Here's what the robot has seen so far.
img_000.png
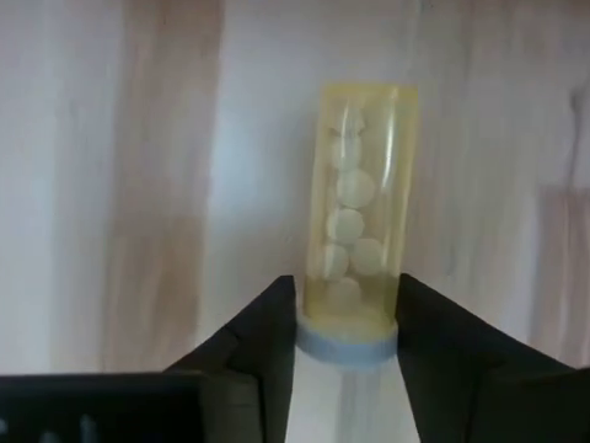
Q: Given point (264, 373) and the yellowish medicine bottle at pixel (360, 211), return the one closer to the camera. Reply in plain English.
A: It's point (264, 373).
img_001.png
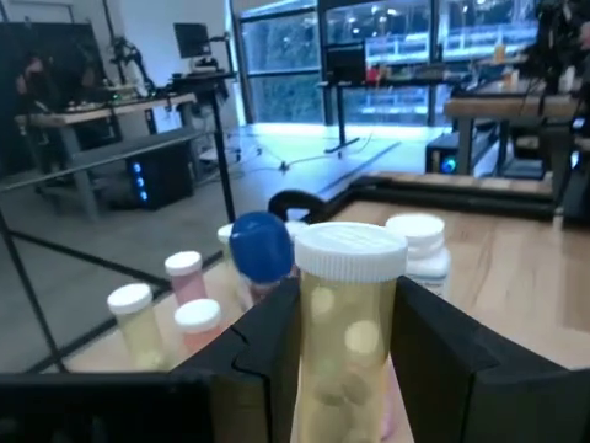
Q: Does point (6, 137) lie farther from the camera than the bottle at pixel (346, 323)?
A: yes
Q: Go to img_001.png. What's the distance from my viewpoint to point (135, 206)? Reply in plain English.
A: Roughly 332.2 cm from the viewpoint.
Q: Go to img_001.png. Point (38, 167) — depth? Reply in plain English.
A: Point (38, 167) sits about 323.5 cm away.
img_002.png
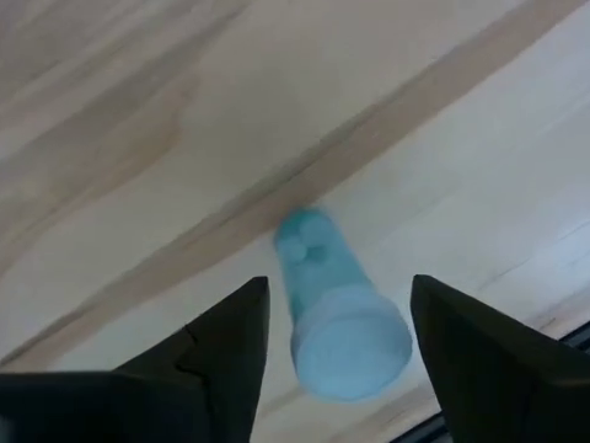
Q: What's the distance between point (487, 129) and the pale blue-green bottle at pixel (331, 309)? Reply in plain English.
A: Roughly 9.5 cm.
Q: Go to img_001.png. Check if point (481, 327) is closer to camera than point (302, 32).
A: yes
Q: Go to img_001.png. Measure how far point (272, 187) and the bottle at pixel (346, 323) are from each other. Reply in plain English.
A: roughly 331.5 cm
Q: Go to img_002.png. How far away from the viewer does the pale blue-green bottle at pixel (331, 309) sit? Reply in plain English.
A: It's 8.1 cm away.
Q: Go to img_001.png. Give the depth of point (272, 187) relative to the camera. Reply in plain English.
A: Around 338.5 cm.
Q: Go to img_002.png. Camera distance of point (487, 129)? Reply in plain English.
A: Roughly 13.6 cm.
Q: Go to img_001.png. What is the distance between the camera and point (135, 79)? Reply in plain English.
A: Looks like 349.7 cm.
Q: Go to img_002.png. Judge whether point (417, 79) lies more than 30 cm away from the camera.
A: no
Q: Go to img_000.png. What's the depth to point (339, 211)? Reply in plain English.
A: 9.4 cm.
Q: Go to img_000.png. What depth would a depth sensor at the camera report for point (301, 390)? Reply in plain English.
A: The depth is 11.6 cm.
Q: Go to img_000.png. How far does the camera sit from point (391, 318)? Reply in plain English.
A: It's 9.6 cm away.
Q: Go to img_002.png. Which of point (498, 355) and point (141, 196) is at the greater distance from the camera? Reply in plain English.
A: Point (141, 196), it's more distant.
